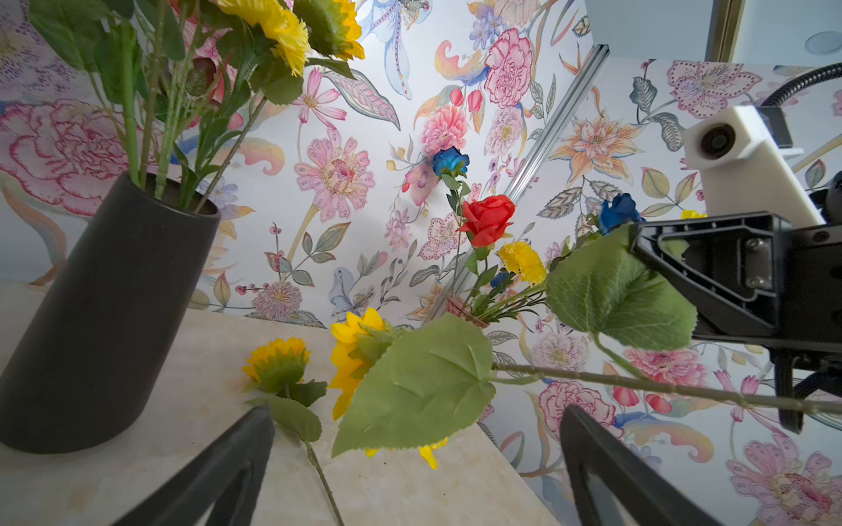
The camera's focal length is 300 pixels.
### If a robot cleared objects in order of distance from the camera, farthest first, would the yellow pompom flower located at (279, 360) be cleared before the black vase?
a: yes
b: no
a

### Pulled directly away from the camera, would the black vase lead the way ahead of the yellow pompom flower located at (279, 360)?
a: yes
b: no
b

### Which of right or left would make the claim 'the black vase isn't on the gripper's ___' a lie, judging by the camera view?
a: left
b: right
a

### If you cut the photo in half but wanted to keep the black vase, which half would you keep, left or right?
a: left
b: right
a

